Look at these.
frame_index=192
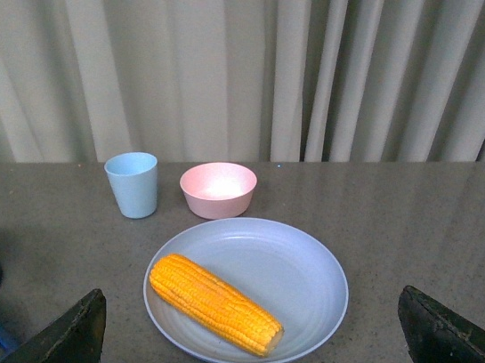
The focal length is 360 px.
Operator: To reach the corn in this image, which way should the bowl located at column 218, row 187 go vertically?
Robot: Down.
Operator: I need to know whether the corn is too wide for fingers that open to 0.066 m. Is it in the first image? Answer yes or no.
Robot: No.
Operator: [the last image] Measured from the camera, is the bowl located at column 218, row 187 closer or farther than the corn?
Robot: Farther.
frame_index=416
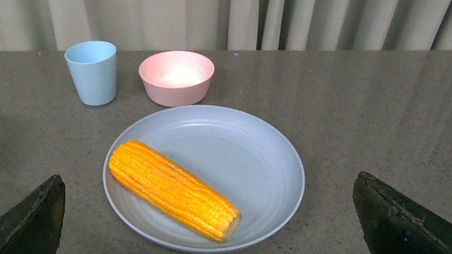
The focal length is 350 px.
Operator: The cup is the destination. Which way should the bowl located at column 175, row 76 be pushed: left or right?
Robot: Left.
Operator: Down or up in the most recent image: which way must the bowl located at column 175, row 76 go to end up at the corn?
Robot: Down.
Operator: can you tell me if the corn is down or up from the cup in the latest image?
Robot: Down.
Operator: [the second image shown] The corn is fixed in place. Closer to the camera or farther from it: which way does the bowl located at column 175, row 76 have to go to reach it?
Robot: Closer.
